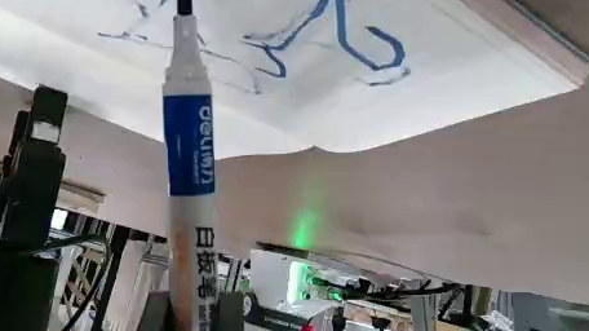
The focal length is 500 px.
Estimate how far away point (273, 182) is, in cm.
45.7
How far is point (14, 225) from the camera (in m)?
0.315
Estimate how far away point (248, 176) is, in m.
0.460
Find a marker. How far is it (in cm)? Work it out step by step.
Pixel: (186, 92)
Edge pixels: (169, 218), (214, 216)
Span in pixels = √((214 − 169)² + (218 − 216)²) = 45 px
Actual span ≈ 1.3 cm
Depth = focal length × actual span ÷ span in pixels = 500 × 1.3 ÷ 45 = 14.4 cm
